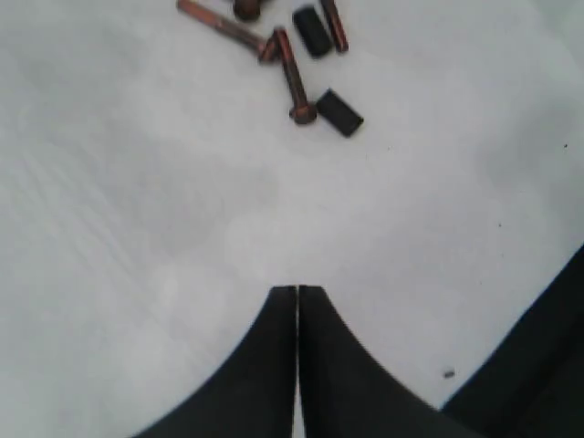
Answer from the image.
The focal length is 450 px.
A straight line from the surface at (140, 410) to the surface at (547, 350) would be 30.0 centimeters long.
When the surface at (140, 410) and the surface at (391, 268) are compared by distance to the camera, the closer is the surface at (140, 410).
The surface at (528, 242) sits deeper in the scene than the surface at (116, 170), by 6.9 centimeters.
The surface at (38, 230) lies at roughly 28.1 centimeters from the camera.
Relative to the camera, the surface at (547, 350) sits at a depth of 35.3 centimeters.
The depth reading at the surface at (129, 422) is 27.4 centimeters.
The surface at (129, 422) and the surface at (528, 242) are 32.1 centimeters apart.
